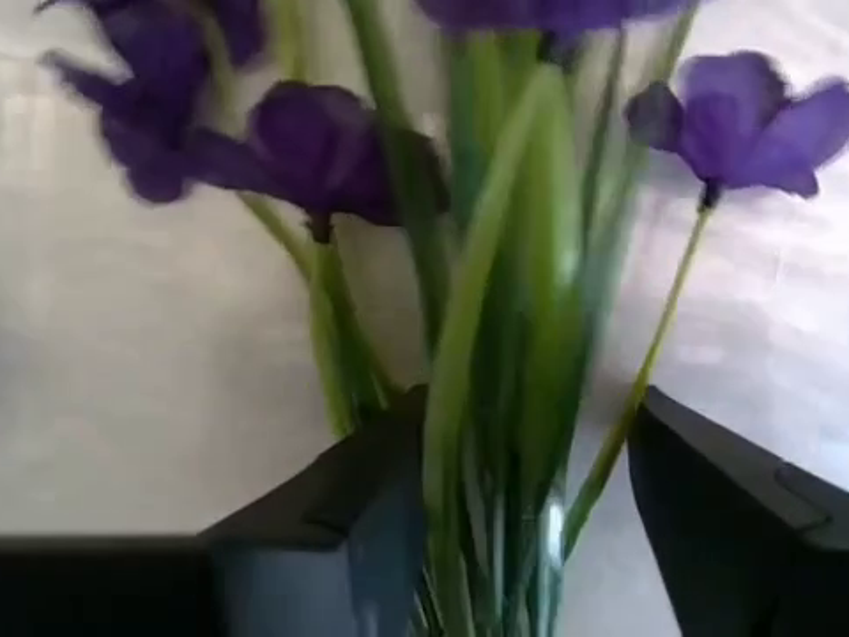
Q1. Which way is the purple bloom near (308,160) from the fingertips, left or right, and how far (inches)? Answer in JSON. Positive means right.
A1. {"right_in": -1.5}

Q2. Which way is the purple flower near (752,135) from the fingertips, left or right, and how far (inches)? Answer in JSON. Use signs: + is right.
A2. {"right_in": 1.4}

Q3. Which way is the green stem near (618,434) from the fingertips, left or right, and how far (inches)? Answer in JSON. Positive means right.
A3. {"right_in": 0.6}

